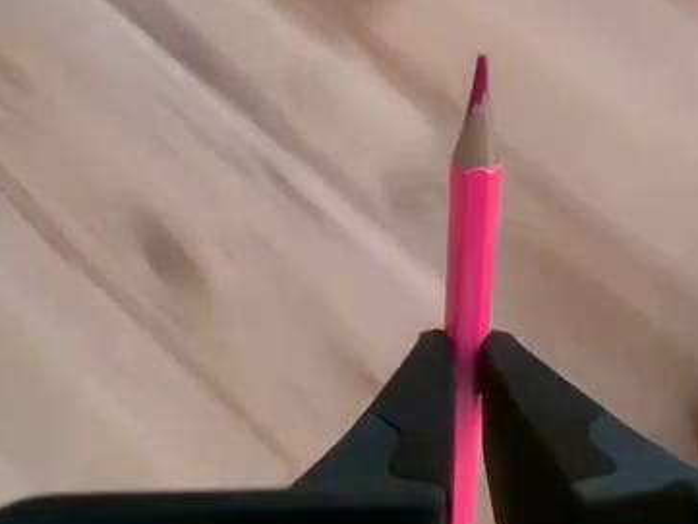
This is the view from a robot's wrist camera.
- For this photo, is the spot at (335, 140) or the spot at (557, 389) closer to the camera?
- The spot at (557, 389), by the look of it.
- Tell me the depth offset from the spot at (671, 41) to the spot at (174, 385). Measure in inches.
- My estimate is 2.3 inches.
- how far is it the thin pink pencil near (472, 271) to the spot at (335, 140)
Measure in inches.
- My estimate is 6.3 inches.
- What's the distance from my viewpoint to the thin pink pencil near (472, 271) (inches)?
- Looks like 3.8 inches.
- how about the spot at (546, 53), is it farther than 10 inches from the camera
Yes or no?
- no
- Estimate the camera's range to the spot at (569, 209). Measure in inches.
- The camera is 8.4 inches from the spot at (569, 209).
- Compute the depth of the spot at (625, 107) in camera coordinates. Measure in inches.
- It's about 8.2 inches away.
